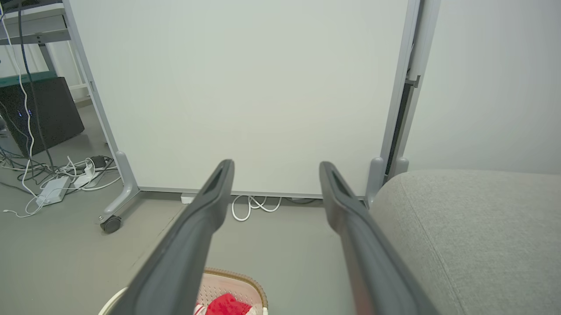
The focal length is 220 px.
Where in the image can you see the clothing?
(225,304)

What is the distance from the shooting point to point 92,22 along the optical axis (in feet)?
2.023

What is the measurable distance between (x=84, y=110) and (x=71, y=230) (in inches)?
97.92

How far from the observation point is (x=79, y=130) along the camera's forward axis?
6.077 ft

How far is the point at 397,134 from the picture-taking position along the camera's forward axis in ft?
2.245

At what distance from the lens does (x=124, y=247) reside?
0.709m

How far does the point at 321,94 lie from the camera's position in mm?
640

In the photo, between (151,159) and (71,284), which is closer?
(71,284)

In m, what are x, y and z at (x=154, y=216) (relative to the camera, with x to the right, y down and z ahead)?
(-0.494, 0.239, 0.843)

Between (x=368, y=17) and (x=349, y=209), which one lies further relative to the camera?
(x=368, y=17)

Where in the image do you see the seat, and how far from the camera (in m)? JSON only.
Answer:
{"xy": [473, 227], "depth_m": 0.281}

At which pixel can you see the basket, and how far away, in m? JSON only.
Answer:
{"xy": [227, 279], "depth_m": 0.456}

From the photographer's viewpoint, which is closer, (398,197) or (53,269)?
(398,197)

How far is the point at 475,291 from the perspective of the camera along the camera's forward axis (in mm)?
216

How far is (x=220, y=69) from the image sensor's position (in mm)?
641

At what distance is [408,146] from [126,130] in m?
0.985

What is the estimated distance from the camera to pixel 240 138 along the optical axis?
738 millimetres

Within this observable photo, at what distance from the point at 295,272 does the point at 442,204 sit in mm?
438

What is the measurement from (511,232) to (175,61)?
824 mm

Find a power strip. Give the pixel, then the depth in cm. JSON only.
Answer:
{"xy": [53, 190], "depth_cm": 97.7}

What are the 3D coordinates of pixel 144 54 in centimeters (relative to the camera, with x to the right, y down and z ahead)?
(-41.1, -31.4, 64.4)
